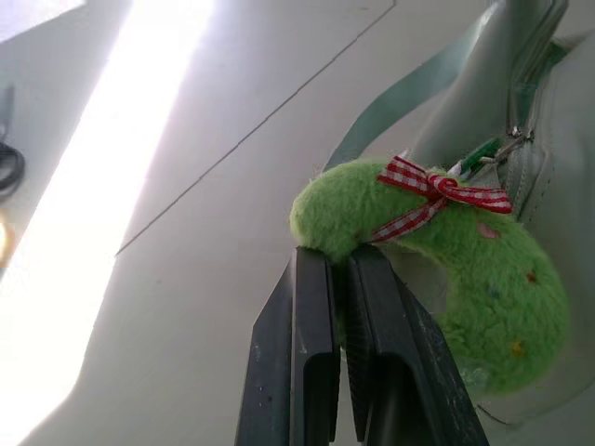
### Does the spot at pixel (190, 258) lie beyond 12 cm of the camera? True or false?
True

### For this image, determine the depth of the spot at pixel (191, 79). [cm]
43.2

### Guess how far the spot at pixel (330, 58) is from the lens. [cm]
44.9

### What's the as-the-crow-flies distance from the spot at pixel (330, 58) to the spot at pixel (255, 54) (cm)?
9.4

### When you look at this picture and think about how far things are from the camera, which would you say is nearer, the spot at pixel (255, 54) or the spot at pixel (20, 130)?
spot at pixel (20, 130)

